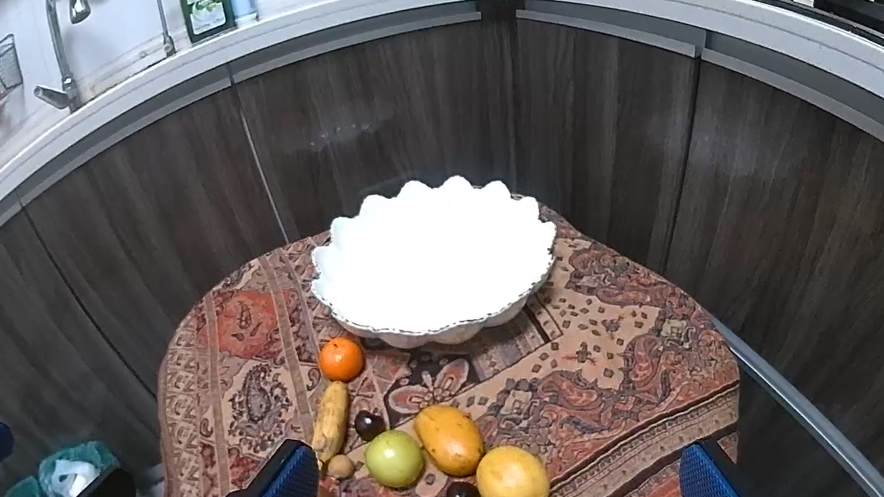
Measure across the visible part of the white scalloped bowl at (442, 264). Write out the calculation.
Physical size ≈ 27.4 cm
Opposite edges: (317, 274), (552, 250)
Apparent size = √((552 − 317)² + (274 − 250)²) = 236 px
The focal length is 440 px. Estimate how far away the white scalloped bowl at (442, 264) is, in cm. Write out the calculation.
Depth = focal length × physical size ÷ apparent size = 440 × 27.4 ÷ 236 = 51.1 cm
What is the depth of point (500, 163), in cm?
81.5
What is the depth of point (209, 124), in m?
0.489
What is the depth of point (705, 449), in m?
0.098
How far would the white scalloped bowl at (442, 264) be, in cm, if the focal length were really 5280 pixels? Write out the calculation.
Depth = focal length × physical size ÷ apparent size = 5280 × 27.4 ÷ 236 = 613.0 cm
